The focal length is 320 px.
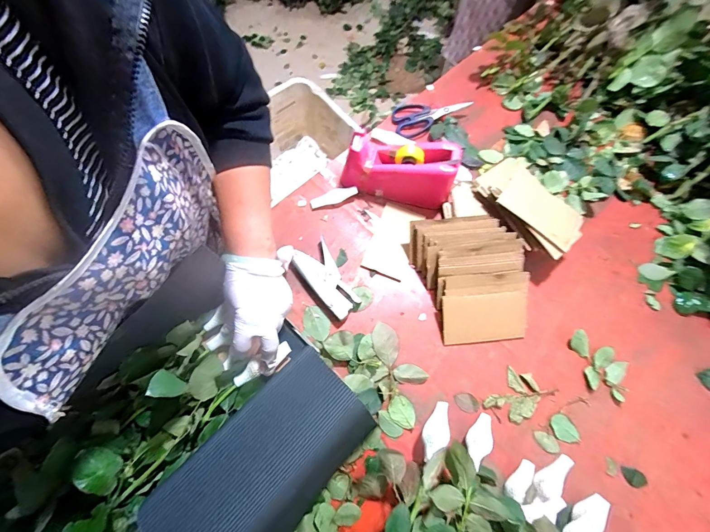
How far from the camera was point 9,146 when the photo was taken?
0.177 metres

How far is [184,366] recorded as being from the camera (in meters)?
0.416

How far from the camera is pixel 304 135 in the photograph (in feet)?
4.922

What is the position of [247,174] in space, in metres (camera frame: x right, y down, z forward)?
(-0.131, -0.110, 0.391)

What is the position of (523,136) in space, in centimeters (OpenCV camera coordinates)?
(35.5, -27.3, 68.2)

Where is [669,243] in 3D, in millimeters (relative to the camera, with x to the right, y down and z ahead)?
(580, -42, 596)

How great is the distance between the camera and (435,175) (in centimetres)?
53.0

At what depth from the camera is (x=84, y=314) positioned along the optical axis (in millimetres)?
253

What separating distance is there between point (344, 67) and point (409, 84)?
373 mm

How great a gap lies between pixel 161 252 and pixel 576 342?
602 mm

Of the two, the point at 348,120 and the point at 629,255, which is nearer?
the point at 629,255

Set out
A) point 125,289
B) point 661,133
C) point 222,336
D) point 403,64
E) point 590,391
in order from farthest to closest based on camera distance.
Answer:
point 403,64
point 661,133
point 590,391
point 222,336
point 125,289

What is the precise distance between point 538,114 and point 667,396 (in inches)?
24.44

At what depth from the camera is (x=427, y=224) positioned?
1.800ft

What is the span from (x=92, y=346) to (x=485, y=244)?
52.0 centimetres

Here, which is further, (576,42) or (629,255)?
(576,42)

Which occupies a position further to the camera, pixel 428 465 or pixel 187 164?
pixel 428 465

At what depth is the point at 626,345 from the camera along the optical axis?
1.755ft

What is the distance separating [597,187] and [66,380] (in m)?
0.817

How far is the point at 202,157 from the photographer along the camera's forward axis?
1.066ft

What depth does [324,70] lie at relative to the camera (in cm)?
176.7

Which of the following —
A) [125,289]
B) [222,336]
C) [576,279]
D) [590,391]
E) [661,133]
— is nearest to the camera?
[125,289]

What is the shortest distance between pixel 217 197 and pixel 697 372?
0.777 m
